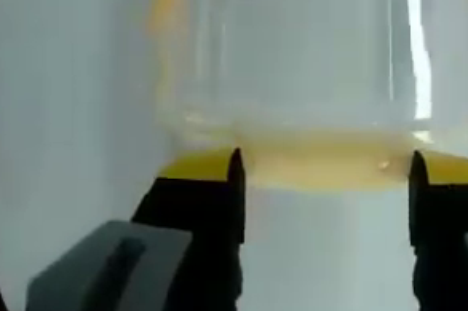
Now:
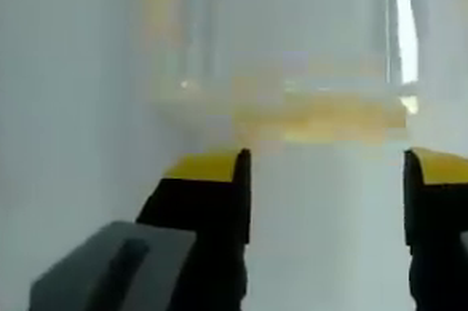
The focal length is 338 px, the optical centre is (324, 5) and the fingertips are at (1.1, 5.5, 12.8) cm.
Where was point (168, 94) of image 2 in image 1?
[174, 107]
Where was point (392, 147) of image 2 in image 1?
[396, 166]
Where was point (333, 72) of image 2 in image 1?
[339, 92]
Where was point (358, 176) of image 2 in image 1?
[362, 192]
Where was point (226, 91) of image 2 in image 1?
[232, 110]
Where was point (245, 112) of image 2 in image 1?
[251, 129]
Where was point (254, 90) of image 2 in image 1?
[261, 110]
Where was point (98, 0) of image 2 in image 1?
[101, 7]
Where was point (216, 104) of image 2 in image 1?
[222, 121]
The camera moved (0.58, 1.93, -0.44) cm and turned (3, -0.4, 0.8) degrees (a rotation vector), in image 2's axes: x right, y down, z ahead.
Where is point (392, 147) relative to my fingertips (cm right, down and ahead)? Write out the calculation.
Same point in image 1: (396, 166)
Lens distortion: too large to triangulate
Depth ≈ 17.8 cm
Right of the camera ≈ 3.8 cm
Down from the camera ≈ 8.1 cm
Offset = (right, down, depth) - fingertips = (3.8, 8.1, 17.8) - (1.1, 5.5, 12.8) = (2.7, 2.6, 5.0) cm
If I closed now, would that point be between the fingertips? no
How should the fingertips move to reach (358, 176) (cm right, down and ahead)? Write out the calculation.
Same point in image 1: (362, 192)
Lens distortion: too large to triangulate
Depth ≈ 17.3 cm
Right of the camera ≈ 1.9 cm
Down from the camera ≈ 9.7 cm
Offset = (right, down, depth) - fingertips = (1.9, 9.7, 17.3) - (1.1, 5.5, 12.8) = (0.8, 4.2, 4.5) cm
If I closed now, would that point be between the fingertips? no
